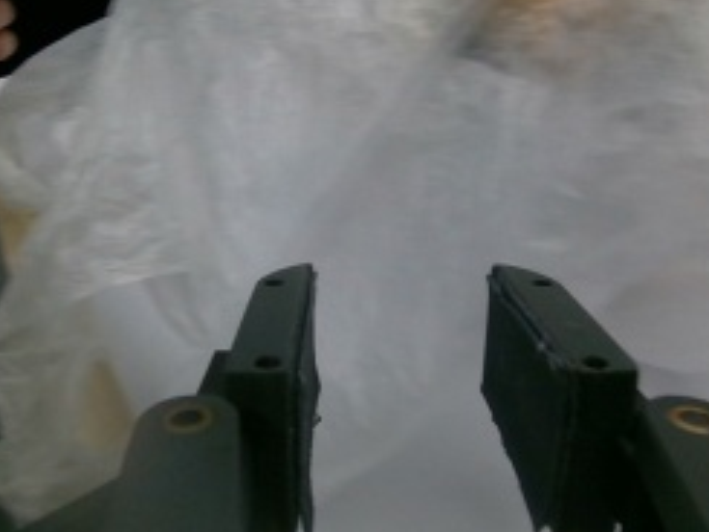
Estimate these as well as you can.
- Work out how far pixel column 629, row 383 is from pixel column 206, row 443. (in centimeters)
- 4.7 cm.
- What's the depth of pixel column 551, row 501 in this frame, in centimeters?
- 7.8 cm.
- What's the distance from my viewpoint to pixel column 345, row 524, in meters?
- 0.196 m.
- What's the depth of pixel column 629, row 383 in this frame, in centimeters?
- 7.2 cm.
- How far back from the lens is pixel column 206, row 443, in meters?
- 0.064 m.
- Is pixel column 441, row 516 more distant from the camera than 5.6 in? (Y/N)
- Y.
